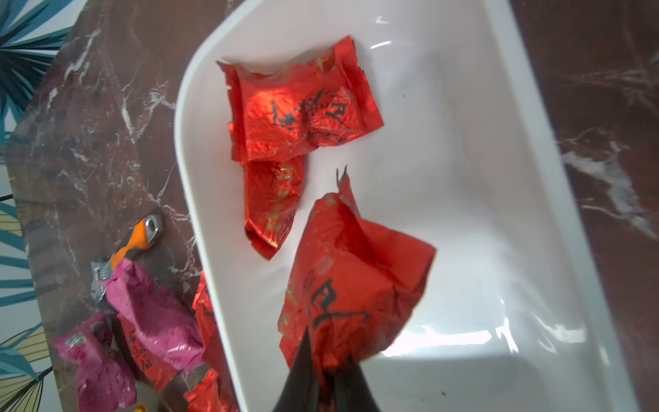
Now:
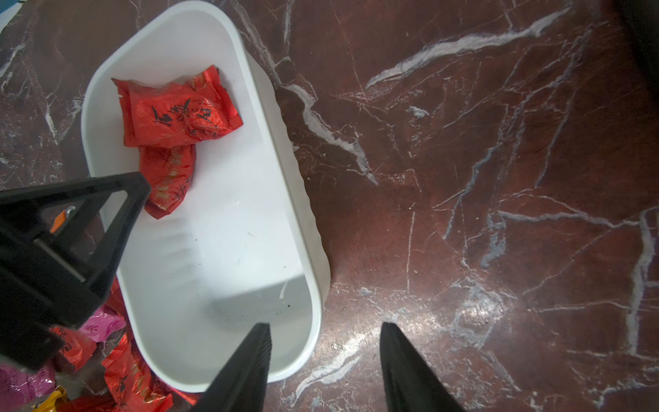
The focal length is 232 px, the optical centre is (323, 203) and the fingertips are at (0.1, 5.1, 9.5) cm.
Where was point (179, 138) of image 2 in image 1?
[299, 147]
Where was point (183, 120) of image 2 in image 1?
[307, 121]
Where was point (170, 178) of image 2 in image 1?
[280, 201]
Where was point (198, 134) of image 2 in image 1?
[317, 139]
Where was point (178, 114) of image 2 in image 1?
[304, 112]
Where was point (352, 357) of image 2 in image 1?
out of view
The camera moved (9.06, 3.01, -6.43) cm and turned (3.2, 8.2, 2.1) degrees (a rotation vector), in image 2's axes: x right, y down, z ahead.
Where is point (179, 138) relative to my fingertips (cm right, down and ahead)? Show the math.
In image 1: (299, 147)
Lens distortion: small
Without the rotation = (299, 147) rotated by (-3.2, -8.2, -2.1) degrees = (263, 161)
Parallax in x = 263 - 179 = 84 px
Pixels from centre = 263 - 323 = -60 px
Depth = (focal length × move right - pixels from centre × move ahead) / parallax = (232 × 9.06 - (-60) × (-6.43)) / 84 = (2101.92 - 385.8) / 84 = 1716.12 / 84 = 20.4 cm
Right of the camera ≈ -12.7 cm
Down from the camera ≈ -5.3 cm
Offset = (right, down, depth) - fingertips = (-12.7, -5.3, 20.4) - (0.1, 5.1, 9.5) = (-12.8, -10.4, 10.9) cm
Between the fingers? no
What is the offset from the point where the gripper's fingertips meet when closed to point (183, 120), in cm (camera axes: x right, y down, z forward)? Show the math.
In image 1: (307, 121)
Lens distortion: small
Without the rotation = (307, 121) rotated by (-3.2, -8.2, -2.1) degrees = (271, 135)
Parallax in x = 271 - 183 = 88 px
Pixels from centre = 271 - 323 = -52 px
Depth = (focal length × move right - pixels from centre × move ahead) / parallax = (232 × 9.06 - (-52) × (-6.43)) / 88 = (2101.92 - 334.36) / 88 = 1767.56 / 88 = 20.1 cm
Right of the camera ≈ -12.1 cm
Down from the camera ≈ -6.7 cm
Offset = (right, down, depth) - fingertips = (-12.1, -6.7, 20.1) - (0.1, 5.1, 9.5) = (-12.2, -11.8, 10.6) cm
Between the fingers? no
